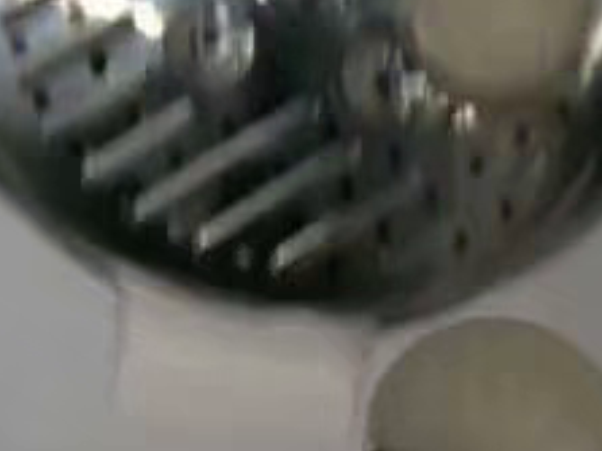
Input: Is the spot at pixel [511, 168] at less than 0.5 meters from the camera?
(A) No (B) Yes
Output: (B)
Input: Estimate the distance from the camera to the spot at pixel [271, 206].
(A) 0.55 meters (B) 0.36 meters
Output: (B)
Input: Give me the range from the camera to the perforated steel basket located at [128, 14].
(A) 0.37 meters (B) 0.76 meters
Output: (A)
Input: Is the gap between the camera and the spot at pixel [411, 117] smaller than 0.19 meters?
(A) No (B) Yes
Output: (A)
